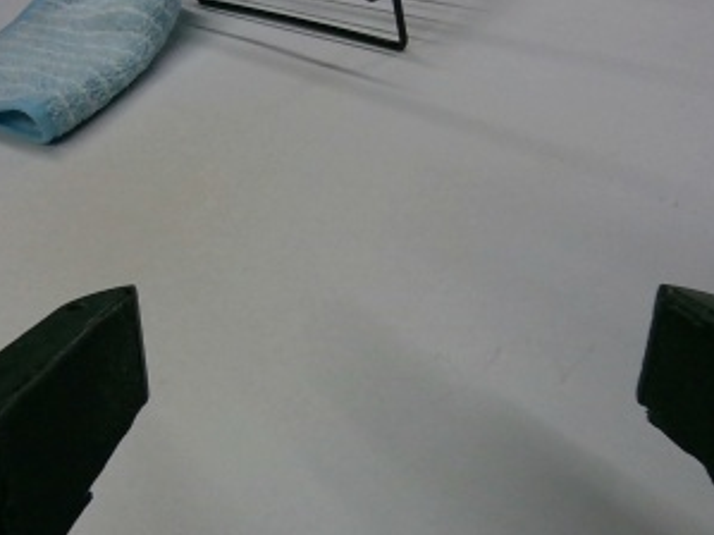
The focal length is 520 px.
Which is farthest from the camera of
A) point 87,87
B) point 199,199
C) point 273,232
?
point 87,87

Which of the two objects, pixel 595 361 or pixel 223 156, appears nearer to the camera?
pixel 595 361

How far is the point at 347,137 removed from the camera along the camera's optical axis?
0.234m

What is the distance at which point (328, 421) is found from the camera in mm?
149

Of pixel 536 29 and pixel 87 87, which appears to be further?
pixel 87 87

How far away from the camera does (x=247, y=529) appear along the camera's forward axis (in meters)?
0.134

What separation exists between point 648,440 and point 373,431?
0.069m

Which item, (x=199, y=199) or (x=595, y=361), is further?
(x=199, y=199)

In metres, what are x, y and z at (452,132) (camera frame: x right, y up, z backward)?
(0.040, 0.057, -0.220)

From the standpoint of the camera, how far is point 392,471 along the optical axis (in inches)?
5.37

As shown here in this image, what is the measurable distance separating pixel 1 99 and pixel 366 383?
28.7cm

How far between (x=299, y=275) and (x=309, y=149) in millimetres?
73

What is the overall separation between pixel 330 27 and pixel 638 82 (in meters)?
0.170

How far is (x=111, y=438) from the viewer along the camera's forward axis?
0.258 feet

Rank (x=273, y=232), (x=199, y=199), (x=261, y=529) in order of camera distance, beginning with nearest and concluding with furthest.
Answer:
1. (x=261, y=529)
2. (x=273, y=232)
3. (x=199, y=199)

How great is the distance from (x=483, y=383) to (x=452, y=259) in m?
0.047

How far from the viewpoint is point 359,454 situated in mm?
141

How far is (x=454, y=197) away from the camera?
0.642ft

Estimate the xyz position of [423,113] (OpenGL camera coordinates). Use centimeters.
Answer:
(3.0, 6.9, -23.3)

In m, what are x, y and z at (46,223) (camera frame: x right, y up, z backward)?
(-0.148, 0.021, -0.242)

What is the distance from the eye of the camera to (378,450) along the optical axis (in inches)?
5.54

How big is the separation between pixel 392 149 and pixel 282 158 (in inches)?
1.97

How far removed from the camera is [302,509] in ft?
0.442
